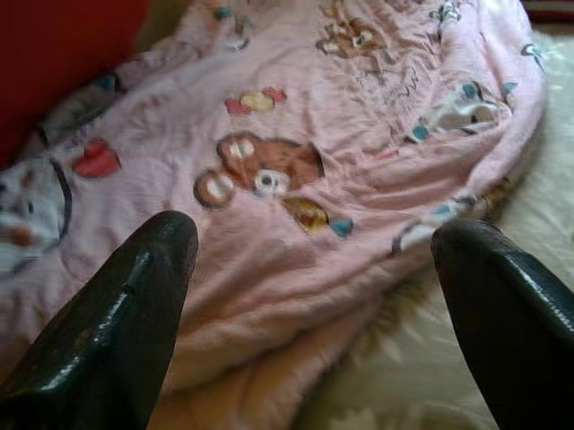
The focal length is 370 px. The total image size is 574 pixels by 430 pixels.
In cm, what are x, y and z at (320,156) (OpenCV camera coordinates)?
(5.4, -9.8, 58.5)

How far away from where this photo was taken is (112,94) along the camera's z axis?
2.410 feet

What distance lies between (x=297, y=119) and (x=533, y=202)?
408 millimetres

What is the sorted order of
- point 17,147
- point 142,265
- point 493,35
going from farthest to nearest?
point 493,35 → point 17,147 → point 142,265

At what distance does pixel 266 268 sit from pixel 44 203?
14.31 inches

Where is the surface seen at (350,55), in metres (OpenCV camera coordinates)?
(0.148, -0.380, 0.838)

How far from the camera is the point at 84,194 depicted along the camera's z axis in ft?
1.736

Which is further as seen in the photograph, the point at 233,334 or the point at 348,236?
the point at 348,236

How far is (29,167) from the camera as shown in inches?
20.81

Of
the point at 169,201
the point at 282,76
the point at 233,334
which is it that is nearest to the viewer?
the point at 233,334

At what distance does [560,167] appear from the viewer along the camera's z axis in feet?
1.934

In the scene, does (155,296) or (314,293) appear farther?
(314,293)

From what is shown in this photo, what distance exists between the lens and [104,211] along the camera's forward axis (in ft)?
1.681

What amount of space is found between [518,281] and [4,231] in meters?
0.579

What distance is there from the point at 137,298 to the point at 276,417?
32.5 cm

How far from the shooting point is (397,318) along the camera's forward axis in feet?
1.370

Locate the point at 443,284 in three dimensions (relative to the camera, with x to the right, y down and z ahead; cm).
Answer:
(4.3, 1.9, 9.8)

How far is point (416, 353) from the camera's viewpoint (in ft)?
1.283

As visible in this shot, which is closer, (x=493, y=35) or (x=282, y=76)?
(x=282, y=76)

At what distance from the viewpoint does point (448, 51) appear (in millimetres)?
782

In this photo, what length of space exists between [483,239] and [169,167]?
0.556 meters

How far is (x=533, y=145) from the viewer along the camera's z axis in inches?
22.61

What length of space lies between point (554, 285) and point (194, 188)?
523 millimetres
